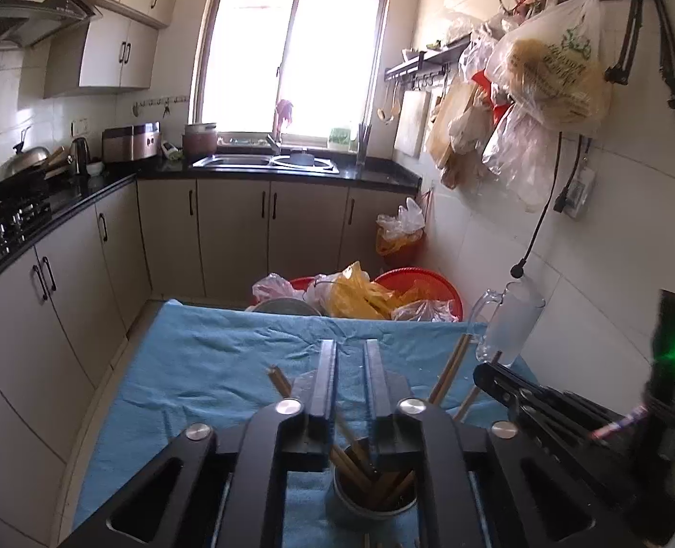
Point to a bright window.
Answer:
(295, 57)

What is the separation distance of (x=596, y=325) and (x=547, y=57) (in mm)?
519

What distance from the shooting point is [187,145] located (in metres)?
1.46

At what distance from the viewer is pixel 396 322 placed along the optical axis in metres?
0.57

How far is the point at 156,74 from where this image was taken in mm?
1339

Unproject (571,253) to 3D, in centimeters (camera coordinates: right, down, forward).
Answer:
(50.7, -4.4, 49.7)

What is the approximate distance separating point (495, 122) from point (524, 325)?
1.940 ft

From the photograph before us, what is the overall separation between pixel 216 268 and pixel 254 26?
1592mm

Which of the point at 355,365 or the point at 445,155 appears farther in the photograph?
the point at 445,155

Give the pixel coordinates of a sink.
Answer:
(267, 163)

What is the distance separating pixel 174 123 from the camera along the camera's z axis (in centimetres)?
154.0

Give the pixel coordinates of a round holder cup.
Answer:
(370,504)

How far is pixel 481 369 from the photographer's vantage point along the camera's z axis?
187 millimetres

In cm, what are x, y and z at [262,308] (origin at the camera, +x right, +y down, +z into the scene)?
(-22.5, 10.4, 86.3)

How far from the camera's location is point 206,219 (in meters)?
1.36

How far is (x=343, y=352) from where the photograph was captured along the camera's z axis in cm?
48.2

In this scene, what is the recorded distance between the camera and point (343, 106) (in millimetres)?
1714

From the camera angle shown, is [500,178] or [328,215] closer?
[500,178]

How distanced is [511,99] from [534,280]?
0.46 m
